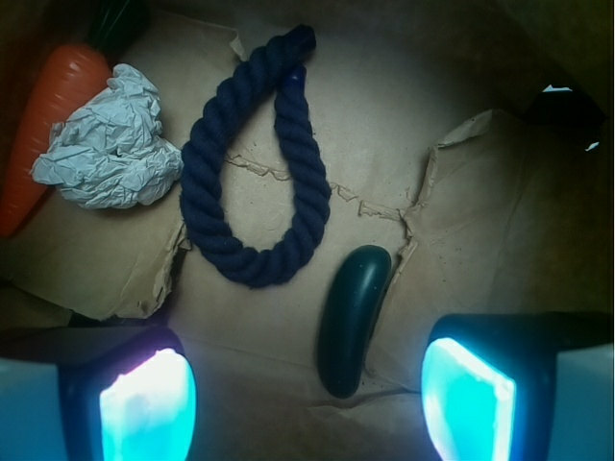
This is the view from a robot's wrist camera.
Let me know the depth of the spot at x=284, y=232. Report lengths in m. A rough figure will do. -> about 0.16 m
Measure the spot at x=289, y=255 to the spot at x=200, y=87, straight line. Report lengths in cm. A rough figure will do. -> about 9 cm
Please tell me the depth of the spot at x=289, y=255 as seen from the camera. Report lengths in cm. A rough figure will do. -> about 15 cm
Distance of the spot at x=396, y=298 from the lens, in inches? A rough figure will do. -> about 6 in
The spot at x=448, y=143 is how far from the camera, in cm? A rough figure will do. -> about 14 cm
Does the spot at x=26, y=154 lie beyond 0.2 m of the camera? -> nope
